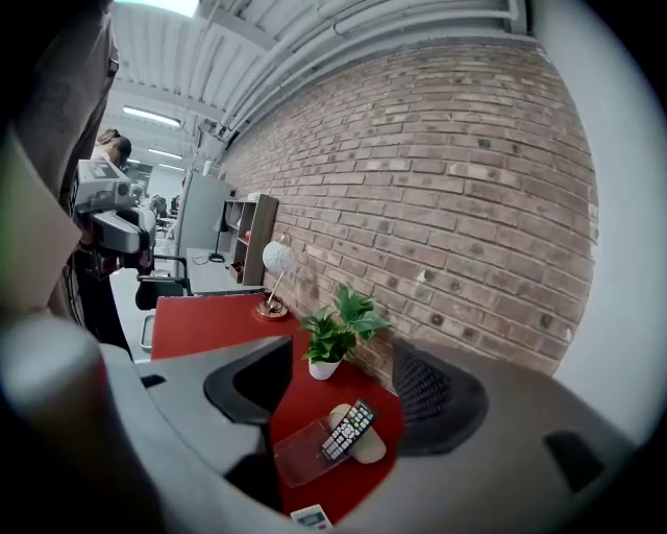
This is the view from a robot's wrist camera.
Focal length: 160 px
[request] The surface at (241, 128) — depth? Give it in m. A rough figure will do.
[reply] I'd say 2.23m.
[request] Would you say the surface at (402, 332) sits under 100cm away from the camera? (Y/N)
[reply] Y.
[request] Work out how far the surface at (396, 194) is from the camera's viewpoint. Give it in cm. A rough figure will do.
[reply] 51cm.
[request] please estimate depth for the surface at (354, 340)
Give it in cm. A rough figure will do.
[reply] Around 49cm.
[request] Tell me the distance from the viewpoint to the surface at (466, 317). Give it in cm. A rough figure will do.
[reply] I'd estimate 36cm.
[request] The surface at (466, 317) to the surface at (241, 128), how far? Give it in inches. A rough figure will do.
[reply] approx 159in
